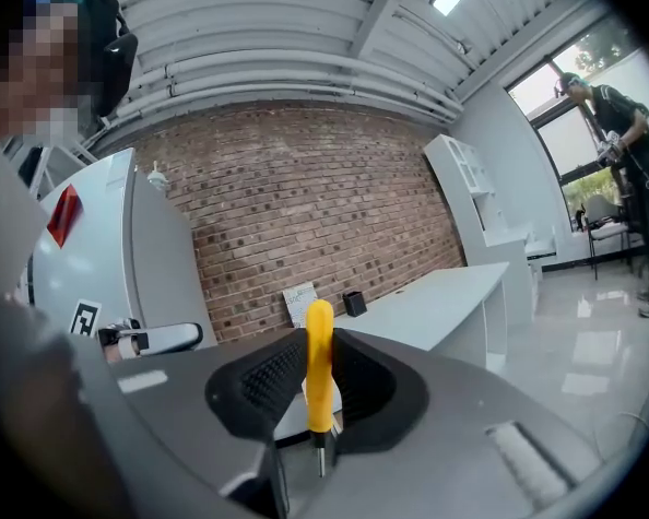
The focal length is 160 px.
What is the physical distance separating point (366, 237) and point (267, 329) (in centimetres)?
83.6

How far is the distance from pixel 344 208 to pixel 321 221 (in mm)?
195

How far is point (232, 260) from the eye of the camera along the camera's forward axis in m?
0.838

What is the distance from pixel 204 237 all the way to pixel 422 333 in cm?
112.4

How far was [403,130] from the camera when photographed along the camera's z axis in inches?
55.52

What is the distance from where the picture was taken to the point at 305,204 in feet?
3.262

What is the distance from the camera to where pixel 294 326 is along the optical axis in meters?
0.806

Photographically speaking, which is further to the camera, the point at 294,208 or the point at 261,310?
the point at 294,208

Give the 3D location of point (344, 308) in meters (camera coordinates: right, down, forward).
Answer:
(0.123, 0.301, 0.983)

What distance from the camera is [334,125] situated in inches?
45.34

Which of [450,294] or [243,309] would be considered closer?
[450,294]

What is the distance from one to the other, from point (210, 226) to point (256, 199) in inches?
12.25

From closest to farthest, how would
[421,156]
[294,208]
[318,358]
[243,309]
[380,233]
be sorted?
[318,358], [243,309], [294,208], [380,233], [421,156]

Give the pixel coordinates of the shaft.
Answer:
(320, 457)

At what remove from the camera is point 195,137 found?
823 mm

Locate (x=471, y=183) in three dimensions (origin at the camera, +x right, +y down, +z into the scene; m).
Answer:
(1.374, -0.702, 1.147)

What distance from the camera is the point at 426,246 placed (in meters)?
1.246

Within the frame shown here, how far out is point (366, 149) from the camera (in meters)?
1.203
